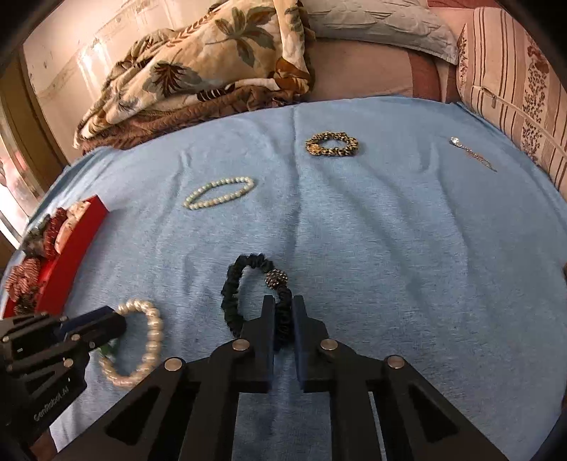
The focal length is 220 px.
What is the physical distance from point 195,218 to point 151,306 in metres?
0.095

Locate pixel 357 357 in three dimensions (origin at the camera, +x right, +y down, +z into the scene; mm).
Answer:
(29, 42, 70)

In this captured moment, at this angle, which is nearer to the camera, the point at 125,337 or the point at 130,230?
the point at 125,337

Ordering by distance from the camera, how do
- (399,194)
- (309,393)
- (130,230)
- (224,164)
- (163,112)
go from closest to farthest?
1. (309,393)
2. (399,194)
3. (130,230)
4. (224,164)
5. (163,112)

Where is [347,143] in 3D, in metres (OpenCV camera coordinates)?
(0.082, -0.122, 0.234)

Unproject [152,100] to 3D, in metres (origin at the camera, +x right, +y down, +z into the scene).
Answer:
(-0.288, -0.327, 0.350)

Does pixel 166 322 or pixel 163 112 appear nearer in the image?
pixel 166 322

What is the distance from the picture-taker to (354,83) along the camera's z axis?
36.7 centimetres

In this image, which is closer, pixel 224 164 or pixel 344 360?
pixel 344 360

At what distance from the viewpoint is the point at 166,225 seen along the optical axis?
20.2cm

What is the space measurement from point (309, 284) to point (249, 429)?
9.7cm

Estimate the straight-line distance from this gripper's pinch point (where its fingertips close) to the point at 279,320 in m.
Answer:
0.013

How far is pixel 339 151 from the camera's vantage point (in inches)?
8.67

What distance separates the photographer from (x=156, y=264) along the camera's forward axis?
17.2cm

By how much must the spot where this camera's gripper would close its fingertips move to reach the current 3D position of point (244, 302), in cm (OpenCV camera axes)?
(-2.4, 0.0, 0.7)

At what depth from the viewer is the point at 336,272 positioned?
0.452 feet

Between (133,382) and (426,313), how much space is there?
0.196 m

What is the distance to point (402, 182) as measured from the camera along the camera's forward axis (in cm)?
18.0

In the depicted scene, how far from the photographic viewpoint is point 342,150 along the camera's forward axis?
220mm

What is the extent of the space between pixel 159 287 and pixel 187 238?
2.03 inches

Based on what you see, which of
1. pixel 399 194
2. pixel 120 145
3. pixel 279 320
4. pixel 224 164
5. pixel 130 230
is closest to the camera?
pixel 279 320

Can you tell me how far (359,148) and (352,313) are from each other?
7.70 inches

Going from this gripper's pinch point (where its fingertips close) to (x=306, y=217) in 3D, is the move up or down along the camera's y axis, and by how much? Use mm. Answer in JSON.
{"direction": "up", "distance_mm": 59}

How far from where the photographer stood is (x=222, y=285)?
0.148 meters

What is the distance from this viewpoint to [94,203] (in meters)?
0.223

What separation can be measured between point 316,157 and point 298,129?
3.59 inches

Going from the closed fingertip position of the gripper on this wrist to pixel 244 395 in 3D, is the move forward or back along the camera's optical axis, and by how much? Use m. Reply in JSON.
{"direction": "back", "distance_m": 0.031}
